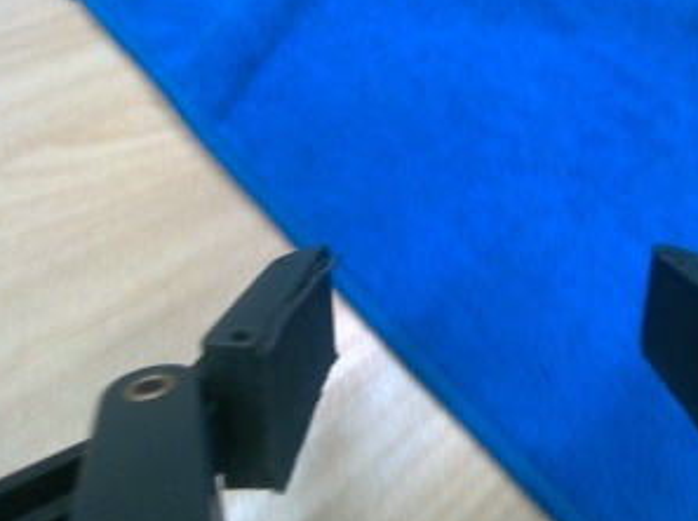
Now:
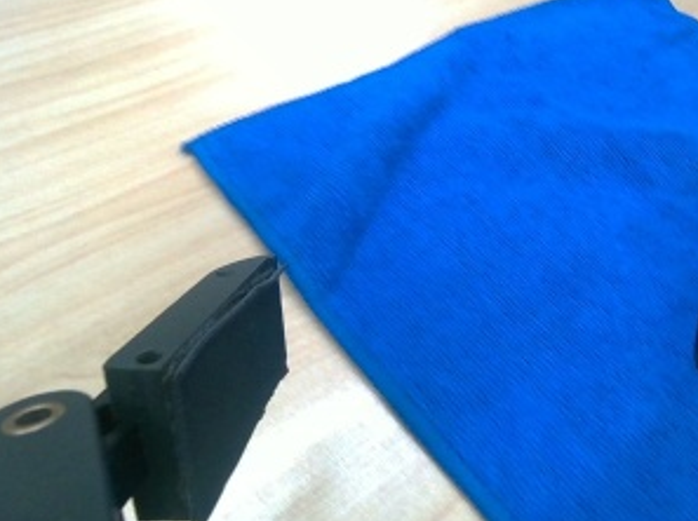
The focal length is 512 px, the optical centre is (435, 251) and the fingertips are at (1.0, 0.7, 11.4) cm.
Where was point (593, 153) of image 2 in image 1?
out of view
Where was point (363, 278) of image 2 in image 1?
[255, 111]
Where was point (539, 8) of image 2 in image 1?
out of view
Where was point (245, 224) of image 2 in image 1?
[134, 63]
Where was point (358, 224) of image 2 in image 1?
[253, 61]
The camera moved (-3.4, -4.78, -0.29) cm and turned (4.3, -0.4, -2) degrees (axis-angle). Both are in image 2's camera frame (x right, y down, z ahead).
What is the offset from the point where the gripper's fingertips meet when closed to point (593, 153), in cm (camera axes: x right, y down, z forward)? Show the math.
In image 1: out of view, so can't triangulate
Depth ~ 23.6 cm
Right of the camera = (x - centre x) * depth / focal length = (593 - 435) * 23.6 / 512 = 7.3 cm
Down from the camera = (y - centre y) * depth / focal length = (153 - 251) * 23.6 / 512 = -4.5 cm
Offset = (right, down, depth) - fingertips = (7.3, -4.5, 23.6) - (1.0, 0.7, 11.4) = (6.3, -5.2, 12.2) cm
Would the fingertips close on that exact spot? no
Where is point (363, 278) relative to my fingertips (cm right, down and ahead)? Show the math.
In image 1: (255, 111)
Lens distortion: small
Corrected for the turn = (255, 111) rotated by (-4.3, 0.4, 2) degrees = (266, 146)
Disparity in y = 146 - 278 = -132 px
Pixels from centre = 146 - 251 = -105 px
Depth = (focal length * move down - pixels from centre * move ahead) / disparity = (512 * (-4.78) - (-105) * (-0.29)) / (-132) = (-2447.36 - 30.45) / (-132) = -2477.81 / (-132) = 18.8 cm
Right of the camera = (x - centre x) * depth / focal length = (363 - 435) * 18.8 / 512 = -2.6 cm
Down from the camera = (y - centre y) * depth / focal length = (278 - 251) * 18.8 / 512 = 1.0 cm
Offset = (right, down, depth) - fingertips = (-2.6, 1.0, 18.8) - (1.0, 0.7, 11.4) = (-3.6, 0.3, 7.4) cm
Would the fingertips close on that exact spot? no
